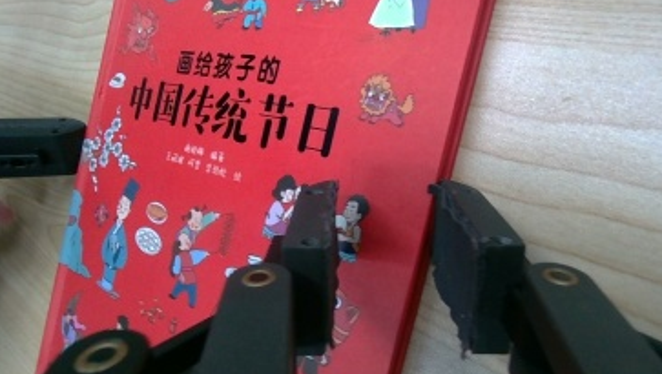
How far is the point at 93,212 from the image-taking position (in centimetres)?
19.3

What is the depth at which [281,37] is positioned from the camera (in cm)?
13.3

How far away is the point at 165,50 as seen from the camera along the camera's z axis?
176mm

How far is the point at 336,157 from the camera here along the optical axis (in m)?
0.112

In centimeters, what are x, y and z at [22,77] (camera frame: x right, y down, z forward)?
(-20.3, -7.2, 27.3)

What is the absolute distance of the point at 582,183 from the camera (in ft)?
0.315

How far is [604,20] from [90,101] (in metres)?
0.239

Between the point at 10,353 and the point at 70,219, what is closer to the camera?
the point at 70,219

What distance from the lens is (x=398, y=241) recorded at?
9.8 centimetres

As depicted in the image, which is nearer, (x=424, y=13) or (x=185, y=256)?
(x=424, y=13)

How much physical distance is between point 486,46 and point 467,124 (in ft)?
0.089

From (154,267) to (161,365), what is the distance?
0.116 metres

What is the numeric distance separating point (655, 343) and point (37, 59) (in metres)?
0.333

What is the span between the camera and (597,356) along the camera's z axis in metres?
0.049

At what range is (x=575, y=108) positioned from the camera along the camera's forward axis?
0.098 m

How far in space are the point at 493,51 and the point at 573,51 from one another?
20mm

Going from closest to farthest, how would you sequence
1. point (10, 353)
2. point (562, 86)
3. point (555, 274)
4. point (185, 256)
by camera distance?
point (555, 274), point (562, 86), point (185, 256), point (10, 353)

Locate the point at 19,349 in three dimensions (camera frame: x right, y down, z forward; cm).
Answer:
(-18.4, 9.6, 24.3)

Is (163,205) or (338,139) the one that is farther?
(163,205)

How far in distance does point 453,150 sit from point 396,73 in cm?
2.5

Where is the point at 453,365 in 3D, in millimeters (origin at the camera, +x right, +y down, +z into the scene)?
(34, 50, 108)

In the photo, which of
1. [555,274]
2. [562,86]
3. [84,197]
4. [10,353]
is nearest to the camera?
[555,274]

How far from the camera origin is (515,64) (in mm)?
107
